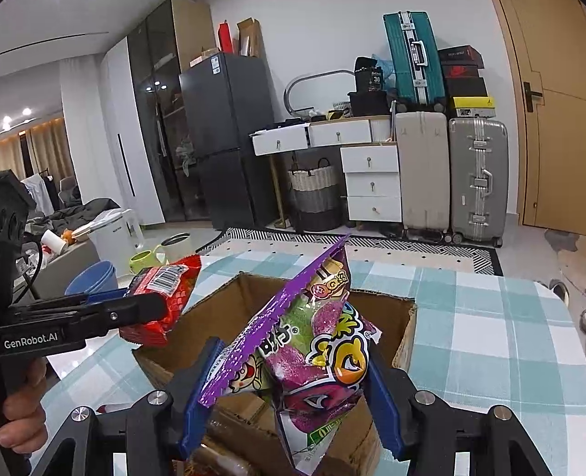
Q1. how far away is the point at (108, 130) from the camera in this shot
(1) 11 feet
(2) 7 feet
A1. 1

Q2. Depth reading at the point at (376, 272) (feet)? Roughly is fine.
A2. 2 feet

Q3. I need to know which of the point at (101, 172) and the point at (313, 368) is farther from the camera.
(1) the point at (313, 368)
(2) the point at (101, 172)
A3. 2

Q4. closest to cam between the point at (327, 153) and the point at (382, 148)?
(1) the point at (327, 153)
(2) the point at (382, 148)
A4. 2

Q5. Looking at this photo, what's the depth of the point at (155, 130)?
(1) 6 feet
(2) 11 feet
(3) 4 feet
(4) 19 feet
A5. 2

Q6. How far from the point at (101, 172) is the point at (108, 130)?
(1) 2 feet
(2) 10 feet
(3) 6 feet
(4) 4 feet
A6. 1

